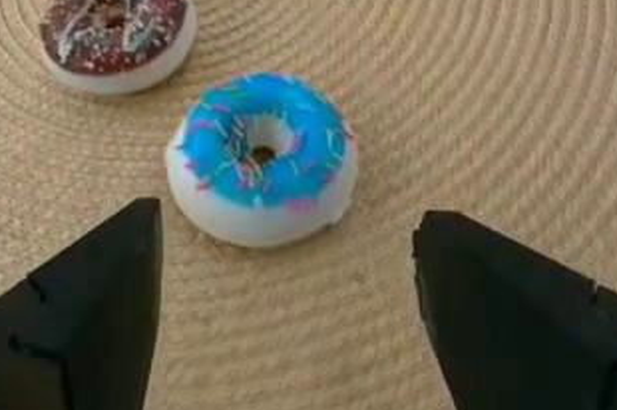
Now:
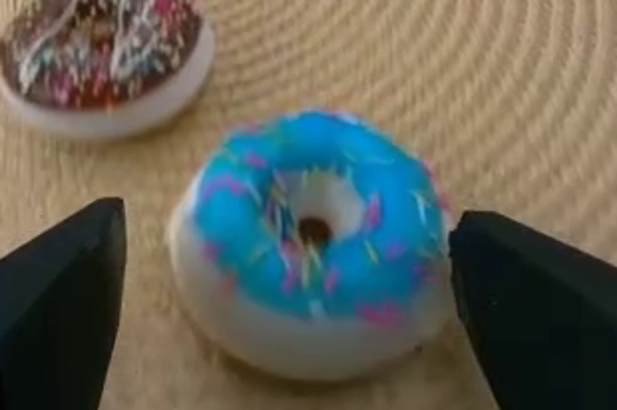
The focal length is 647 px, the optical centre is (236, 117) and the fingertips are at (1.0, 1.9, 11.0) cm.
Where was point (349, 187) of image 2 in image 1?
[285, 125]
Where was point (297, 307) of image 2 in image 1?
[246, 201]
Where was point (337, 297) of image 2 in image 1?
[271, 194]
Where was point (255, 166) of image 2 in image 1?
[222, 111]
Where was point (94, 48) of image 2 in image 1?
[110, 28]
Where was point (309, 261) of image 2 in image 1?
[254, 172]
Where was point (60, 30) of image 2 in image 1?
[84, 15]
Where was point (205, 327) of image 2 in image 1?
[191, 217]
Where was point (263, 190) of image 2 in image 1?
[227, 127]
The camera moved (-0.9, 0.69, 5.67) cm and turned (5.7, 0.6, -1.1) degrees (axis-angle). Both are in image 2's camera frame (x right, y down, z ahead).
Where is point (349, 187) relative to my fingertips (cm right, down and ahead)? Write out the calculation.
Same point in image 1: (285, 125)
Lens distortion: small
With the camera's turn undone = (285, 125) rotated by (-5.7, -0.6, 1.1) degrees = (278, 191)
Shift in x = 278 − 349 = -71 px
Pixels from centre = 278 − 236 = 42 px
Depth = (focal length × move right − pixels from centre × move ahead) ÷ shift = (647 × (-0.9) − 42 × 5.67) ÷ (-71) = (-582.3 − 238.14) ÷ (-71) = -820.44 ÷ (-71) = 11.6 cm
Right of the camera = (x − centre x) × depth ÷ focal length = (349 − 236) × 11.6 ÷ 647 = 2.0 cm
Down from the camera = (y − centre y) × depth ÷ focal length = (187 − 117) × 11.6 ÷ 647 = 1.3 cm
From the fingertips = (right, down, depth) − fingertips = (2.0, 1.3, 11.6) − (1.0, 1.9, 11.0) = (1.0, -0.6, 0.6) cm
Would closing now pinch that exact spot? maybe
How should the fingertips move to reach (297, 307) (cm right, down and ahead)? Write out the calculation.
Same point in image 1: (246, 201)
Lens distortion: small
With the camera's turn undone = (246, 201) rotated by (-5.7, -0.6, 1.1) degrees = (237, 268)
Shift in x = 237 − 297 = -60 px
Pixels from centre = 237 − 236 = 1 px
Depth = (focal length × move right − pixels from centre × move ahead) ÷ shift = (647 × (-0.9) − 1 × 5.67) ÷ (-60) = (-582.3 − 5.67) ÷ (-60) = -587.97 ÷ (-60) = 9.8 cm
Right of the camera = (x − centre x) × depth ÷ focal length = (297 − 236) × 9.8 ÷ 647 = 0.9 cm
Down from the camera = (y − centre y) × depth ÷ focal length = (307 − 117) × 9.8 ÷ 647 = 2.9 cm
From the fingertips = (right, down, depth) − fingertips = (0.9, 2.9, 9.8) − (1.0, 1.9, 11.0) = (-0.1, 1.0, -1.2) cm
Would closing now pinch that exact spot? yes
